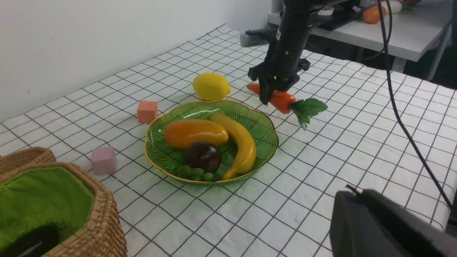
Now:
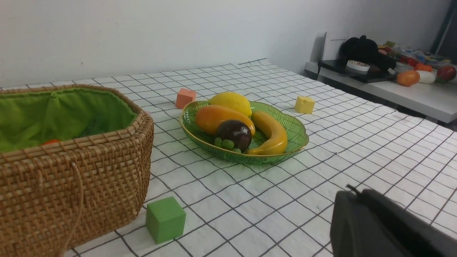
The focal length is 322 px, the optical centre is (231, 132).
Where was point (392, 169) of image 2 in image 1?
[364, 149]
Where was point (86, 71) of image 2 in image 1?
[35, 99]
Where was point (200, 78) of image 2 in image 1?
[158, 72]
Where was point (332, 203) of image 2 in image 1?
[309, 211]
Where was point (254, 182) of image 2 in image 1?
[232, 205]
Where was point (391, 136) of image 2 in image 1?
[361, 102]
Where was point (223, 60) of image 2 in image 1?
[180, 41]
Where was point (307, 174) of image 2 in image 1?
[282, 179]
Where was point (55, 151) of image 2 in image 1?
out of view
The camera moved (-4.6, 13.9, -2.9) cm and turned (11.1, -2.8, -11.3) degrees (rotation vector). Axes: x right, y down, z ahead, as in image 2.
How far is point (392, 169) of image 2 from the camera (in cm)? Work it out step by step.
In image 1: (364, 149)
Lens distortion: small
Without the rotation = (364, 149) rotated by (-11.1, 2.8, 11.3) degrees = (376, 243)
Parallax in y = 243 - 169 = 74 px
Pixels from centre = 243 - 132 = 111 px
Depth = (focal length * move down - pixels from centre * move ahead) / parallax = (322 * 13.9 - 111 * (-2.9)) / 74 = (4475.8 - (-321.9)) / 74 = 4797.7 / 74 = 64.8 cm
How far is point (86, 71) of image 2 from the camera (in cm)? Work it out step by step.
In image 1: (35, 99)
Lens distortion: small
Without the rotation = (35, 99) rotated by (-11.1, 2.8, 11.3) degrees = (62, 126)
Parallax in y = 126 - 71 = 55 px
Pixels from centre = 126 - 132 = -6 px
Depth = (focal length * move down - pixels from centre * move ahead) / parallax = (322 * 13.9 - (-6) * (-2.9)) / 55 = (4475.8 - 17.4) / 55 = 4458.4 / 55 = 81.1 cm
